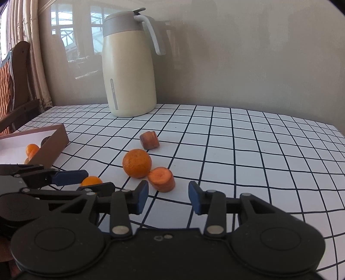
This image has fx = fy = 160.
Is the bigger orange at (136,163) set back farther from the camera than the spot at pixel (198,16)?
no
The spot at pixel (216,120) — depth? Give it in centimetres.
35.1 centimetres
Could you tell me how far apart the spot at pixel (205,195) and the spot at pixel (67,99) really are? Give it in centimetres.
75.8 centimetres
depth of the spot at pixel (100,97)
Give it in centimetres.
55.9 centimetres
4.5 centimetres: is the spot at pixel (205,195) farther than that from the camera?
yes
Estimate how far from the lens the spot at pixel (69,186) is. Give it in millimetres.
204 millimetres
